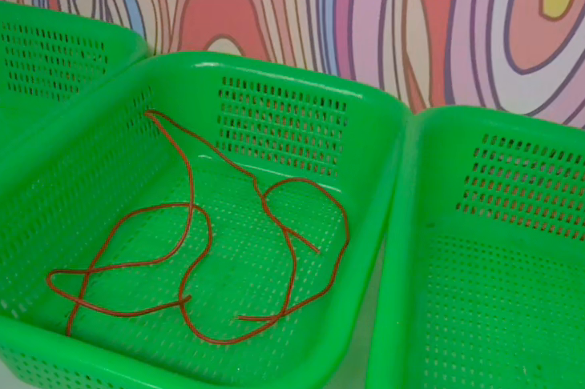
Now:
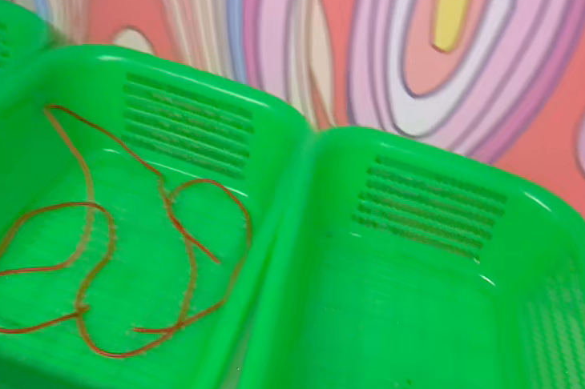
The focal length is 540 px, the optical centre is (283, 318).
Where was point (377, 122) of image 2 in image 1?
[480, 104]
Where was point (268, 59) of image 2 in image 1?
[362, 51]
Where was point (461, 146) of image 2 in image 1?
[576, 119]
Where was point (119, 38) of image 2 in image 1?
[213, 46]
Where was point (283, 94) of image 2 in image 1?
[378, 83]
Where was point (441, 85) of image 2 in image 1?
[551, 56]
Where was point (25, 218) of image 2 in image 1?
[126, 219]
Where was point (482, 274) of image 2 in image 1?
out of view
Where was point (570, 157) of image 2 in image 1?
out of view
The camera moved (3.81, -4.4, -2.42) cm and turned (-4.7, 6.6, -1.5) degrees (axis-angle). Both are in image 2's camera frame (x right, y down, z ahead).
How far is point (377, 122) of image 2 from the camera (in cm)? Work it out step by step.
Match in image 1: (480, 104)
Lens distortion: small, but non-square pixels can throw off triangulation
Depth by eye: about 53.0 cm
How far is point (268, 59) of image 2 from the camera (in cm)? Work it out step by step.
Match in image 1: (362, 51)
Lens distortion: small, but non-square pixels can throw off triangulation
Depth by eye: about 52.7 cm
